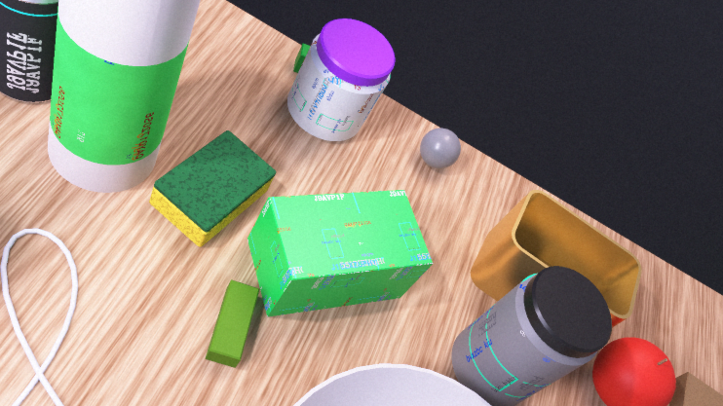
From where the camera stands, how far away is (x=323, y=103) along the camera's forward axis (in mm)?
667

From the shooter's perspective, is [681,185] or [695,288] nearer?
[695,288]

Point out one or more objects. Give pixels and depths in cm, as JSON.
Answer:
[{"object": "sponge", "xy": [211, 187], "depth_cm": 59.2}, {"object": "block", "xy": [233, 324], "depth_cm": 54.7}]

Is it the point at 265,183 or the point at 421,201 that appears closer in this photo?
the point at 265,183

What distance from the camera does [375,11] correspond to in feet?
7.542

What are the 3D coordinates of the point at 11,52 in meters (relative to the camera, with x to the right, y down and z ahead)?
(-0.275, -0.118, 0.555)

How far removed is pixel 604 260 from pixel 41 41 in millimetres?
543

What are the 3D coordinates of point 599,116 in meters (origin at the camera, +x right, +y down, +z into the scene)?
(0.834, -0.304, 2.460)

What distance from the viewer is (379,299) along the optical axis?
2.059 feet

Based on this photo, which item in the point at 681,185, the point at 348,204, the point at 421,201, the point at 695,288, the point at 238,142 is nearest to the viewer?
the point at 348,204

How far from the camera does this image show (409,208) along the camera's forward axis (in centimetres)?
61.4

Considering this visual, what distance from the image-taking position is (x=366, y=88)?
654 millimetres

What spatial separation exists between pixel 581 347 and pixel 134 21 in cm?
38.1

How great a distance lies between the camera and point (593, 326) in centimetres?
53.5

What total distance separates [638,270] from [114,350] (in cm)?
47.1

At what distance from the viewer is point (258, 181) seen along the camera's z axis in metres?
0.614

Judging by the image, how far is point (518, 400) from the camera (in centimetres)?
59.6

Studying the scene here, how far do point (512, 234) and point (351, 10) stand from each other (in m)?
1.752
